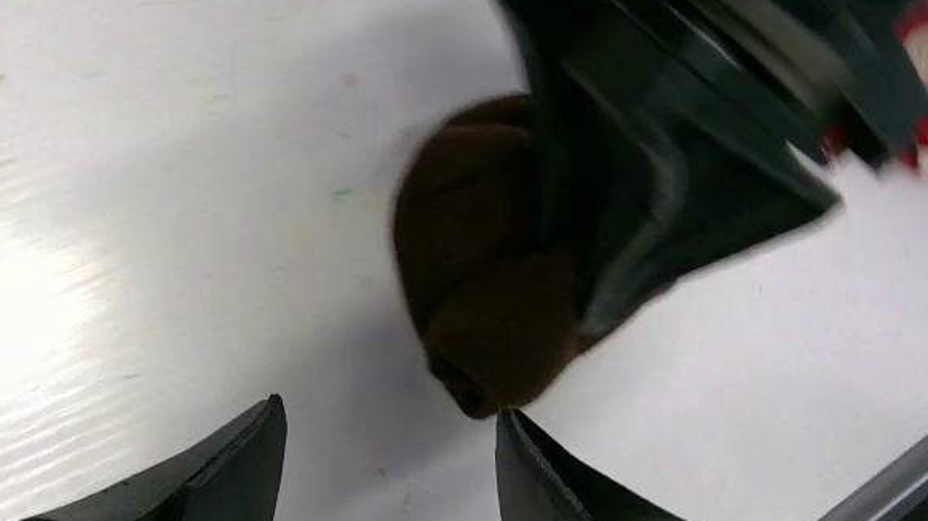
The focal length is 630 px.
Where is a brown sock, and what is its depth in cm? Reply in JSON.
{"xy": [489, 299], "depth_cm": 18.9}
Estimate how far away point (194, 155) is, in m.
0.195
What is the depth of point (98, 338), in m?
0.186
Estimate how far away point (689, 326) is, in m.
0.260
